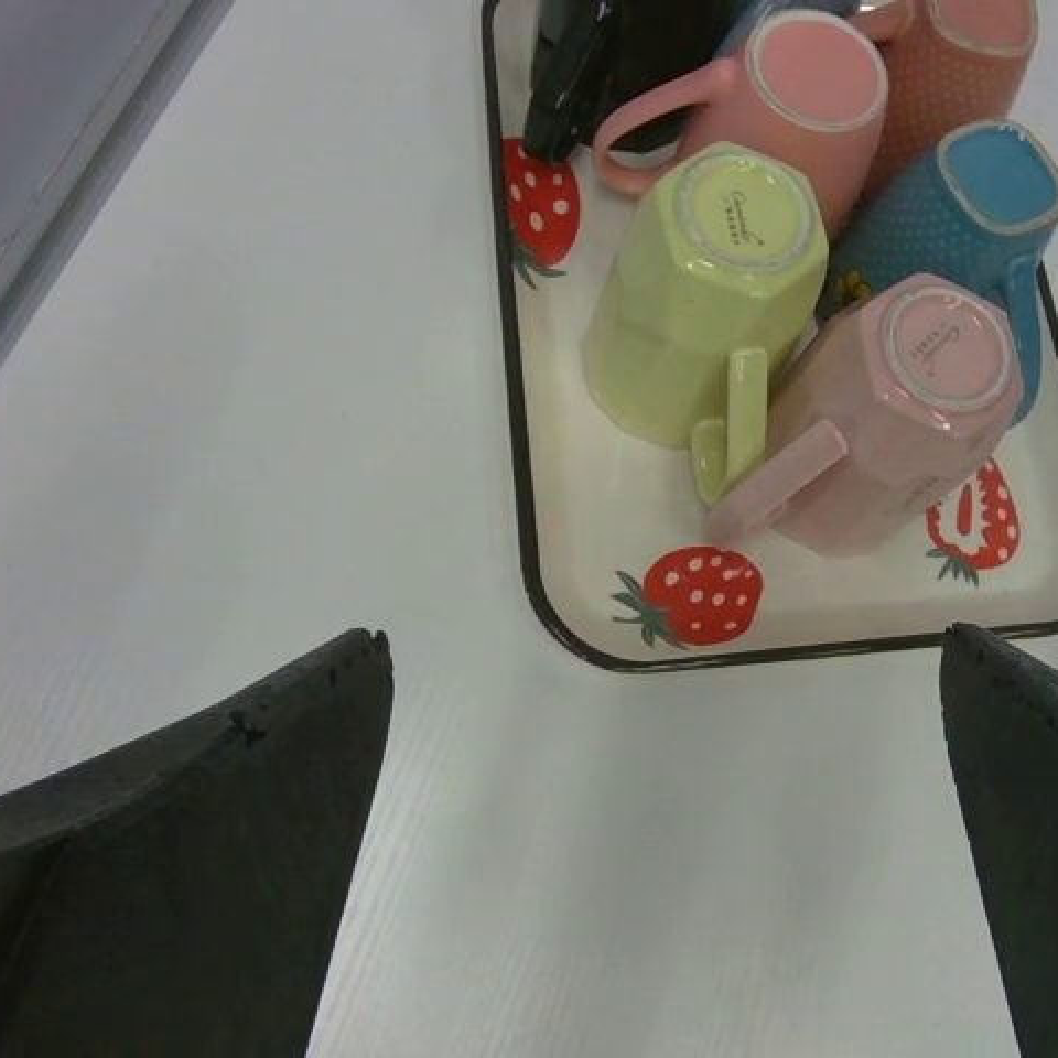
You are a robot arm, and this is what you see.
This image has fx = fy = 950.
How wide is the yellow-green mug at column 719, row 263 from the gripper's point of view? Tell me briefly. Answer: Something like 7.3 cm.
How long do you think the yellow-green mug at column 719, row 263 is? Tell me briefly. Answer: It comes to about 12.1 cm.
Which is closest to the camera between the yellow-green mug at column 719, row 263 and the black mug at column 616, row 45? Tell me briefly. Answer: The nearer one is the yellow-green mug.
